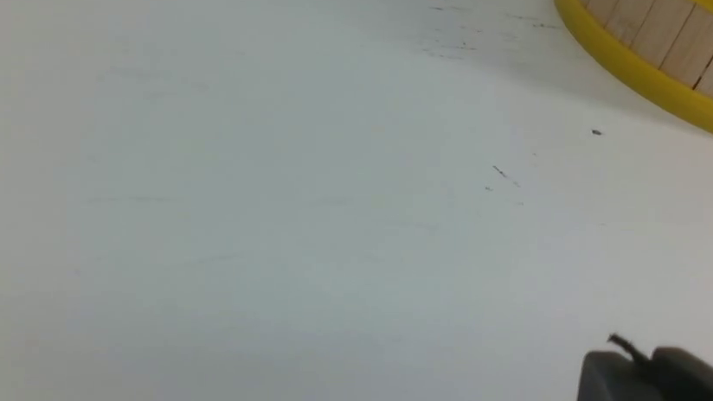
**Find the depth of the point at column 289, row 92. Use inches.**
Estimated at 13.9 inches.

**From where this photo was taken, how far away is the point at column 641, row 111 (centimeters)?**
Maybe 40.5 centimeters.

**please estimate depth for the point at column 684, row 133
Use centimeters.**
That's 39.8 centimeters.

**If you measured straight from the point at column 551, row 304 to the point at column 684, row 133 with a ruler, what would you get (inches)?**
Looks like 6.2 inches.

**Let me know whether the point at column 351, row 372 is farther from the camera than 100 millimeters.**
yes

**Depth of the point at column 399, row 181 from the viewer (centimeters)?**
Approximately 32.6 centimeters.

